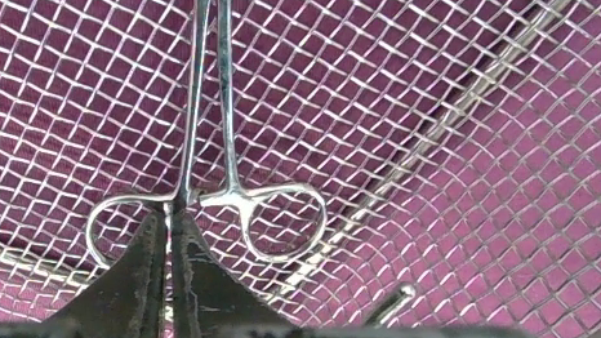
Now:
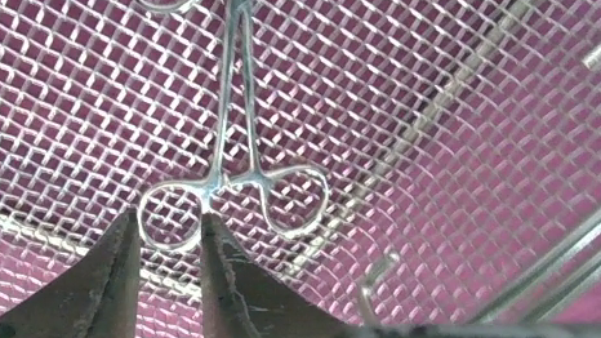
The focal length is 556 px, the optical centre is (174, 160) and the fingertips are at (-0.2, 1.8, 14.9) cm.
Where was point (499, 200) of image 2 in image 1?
[552, 224]
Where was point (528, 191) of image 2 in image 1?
[593, 216]
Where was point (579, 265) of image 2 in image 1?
out of view
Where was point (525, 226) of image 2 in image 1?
[588, 263]
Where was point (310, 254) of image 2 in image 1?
[306, 273]
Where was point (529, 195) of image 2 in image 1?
[595, 222]
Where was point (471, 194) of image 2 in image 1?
[513, 212]
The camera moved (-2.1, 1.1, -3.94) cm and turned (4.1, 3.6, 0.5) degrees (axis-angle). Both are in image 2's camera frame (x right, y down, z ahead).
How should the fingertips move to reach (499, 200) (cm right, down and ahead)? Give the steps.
Match in image 1: (552, 224)
Lens distortion: small
Without the rotation = (552, 224) rotated by (-4.1, -3.6, -0.5) degrees = (507, 258)
Shift in y = 258 - 200 = 58 px
Pixels from centre = 258 - 160 = 98 px
Depth = (focal length * move down - pixels from centre * move ahead) / shift = (556 * 1.1 - 98 * (-3.94)) / 58 = (611.6 - (-386.12)) / 58 = 997.72 / 58 = 17.2 cm
Right of the camera ≈ 10.2 cm
Down from the camera ≈ 1.2 cm
Offset = (right, down, depth) - fingertips = (10.2, 1.2, 17.2) - (-0.2, 1.8, 14.9) = (10.4, -0.6, 2.3) cm
Between the fingers? no
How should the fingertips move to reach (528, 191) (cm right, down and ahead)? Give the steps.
Match in image 1: (593, 216)
Lens distortion: small
Without the rotation = (593, 216) rotated by (-4.1, -3.6, -0.5) degrees = (545, 250)
Shift in y = 250 - 191 = 59 px
Pixels from centre = 250 - 160 = 90 px
Depth = (focal length * move down - pixels from centre * move ahead) / shift = (556 * 1.1 - 90 * (-3.94)) / 59 = (611.6 - (-354.6)) / 59 = 966.2 / 59 = 16.4 cm
Right of the camera ≈ 10.6 cm
Down from the camera ≈ 0.9 cm
Offset = (right, down, depth) - fingertips = (10.6, 0.9, 16.4) - (-0.2, 1.8, 14.9) = (10.8, -0.9, 1.5) cm
Between the fingers? no
